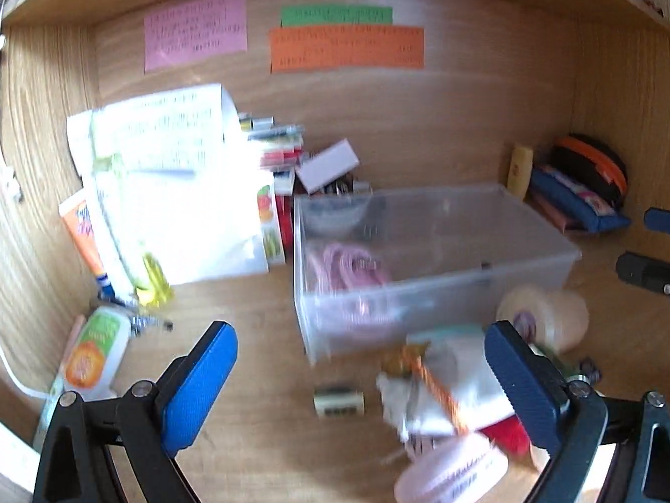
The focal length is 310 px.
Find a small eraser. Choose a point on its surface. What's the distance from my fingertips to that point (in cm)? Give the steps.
Where the fingertips would meet: pixel (360, 317), depth ≈ 13.1 cm
Small eraser: pixel (335, 161), depth ≈ 36.7 cm
Ahead = object depth - fingertip depth = 36.7 - 13.1 = 23.6 cm
Right of the fingertips ≈ -3.2 cm
Down from the fingertips ≈ -12.8 cm
Distance = sqrt(ahead^2 + right^2 + down^2) = sqrt(23.6^2 + (-3.2)^2 + (-12.8)^2) = 27.0 cm
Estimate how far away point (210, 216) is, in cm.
31.1
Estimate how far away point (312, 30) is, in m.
0.336
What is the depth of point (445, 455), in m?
0.122
